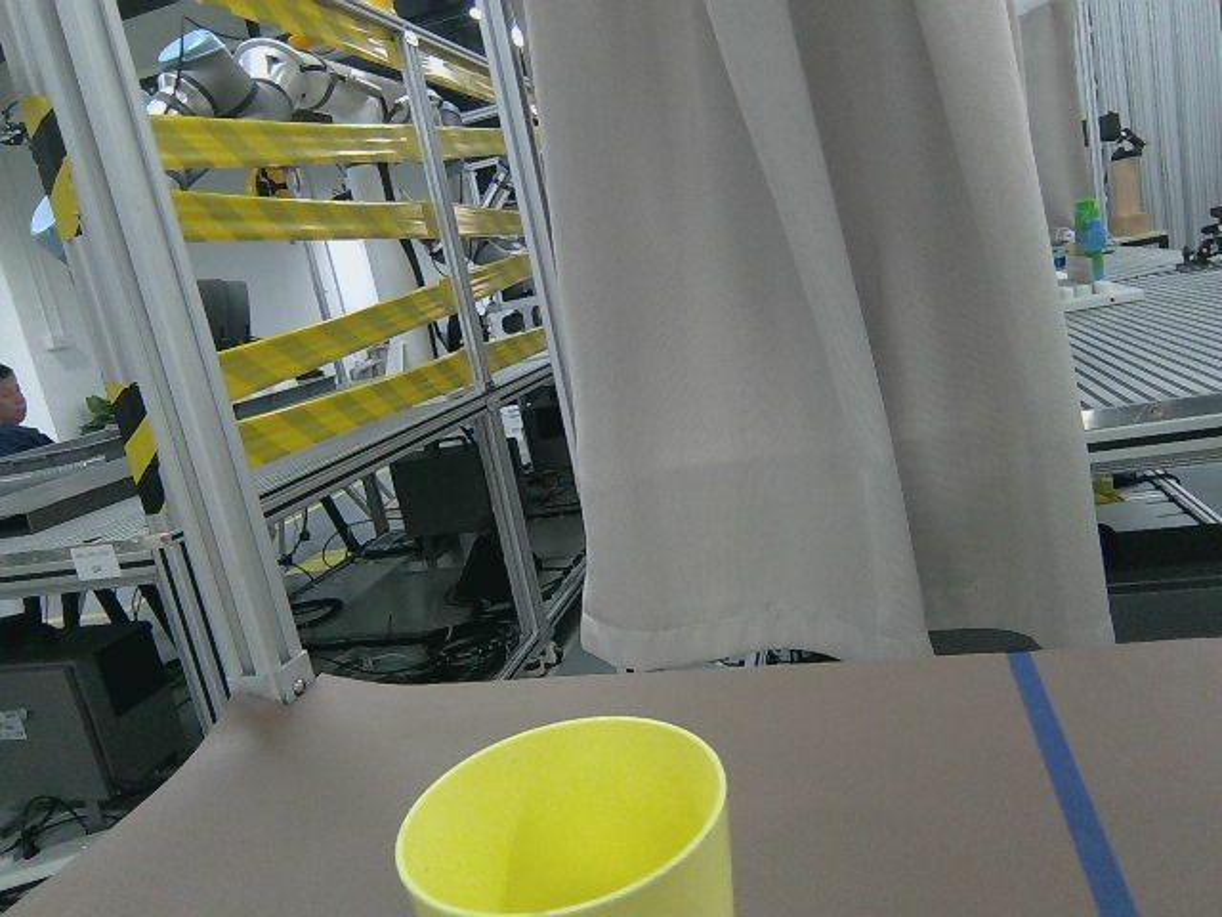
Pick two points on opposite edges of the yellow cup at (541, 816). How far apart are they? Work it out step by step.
Physical size ≈ 7.5 cm
Endpoints: (407, 816), (726, 816)
Size in the image = 726 - 407 = 319 px
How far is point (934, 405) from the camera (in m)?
0.922
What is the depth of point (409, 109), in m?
2.114
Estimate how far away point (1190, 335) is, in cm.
117.3
